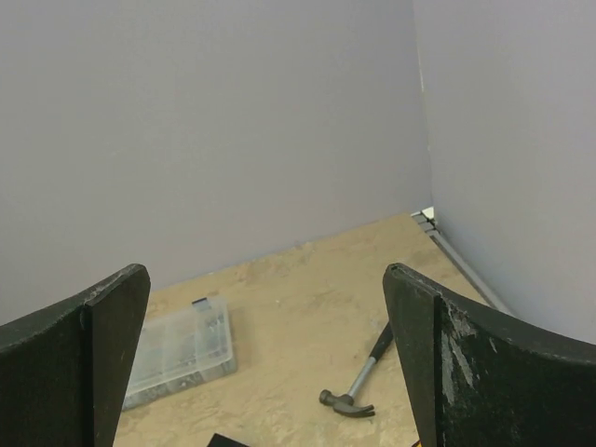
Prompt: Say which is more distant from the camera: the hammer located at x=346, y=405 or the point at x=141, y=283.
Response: hammer located at x=346, y=405

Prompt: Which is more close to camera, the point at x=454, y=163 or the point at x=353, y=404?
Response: point at x=353, y=404

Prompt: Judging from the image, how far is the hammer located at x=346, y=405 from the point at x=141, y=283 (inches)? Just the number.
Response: 15.9

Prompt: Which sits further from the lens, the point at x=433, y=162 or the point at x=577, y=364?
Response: point at x=433, y=162

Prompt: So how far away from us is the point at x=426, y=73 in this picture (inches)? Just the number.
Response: 25.8

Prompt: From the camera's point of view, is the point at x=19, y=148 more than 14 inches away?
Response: yes

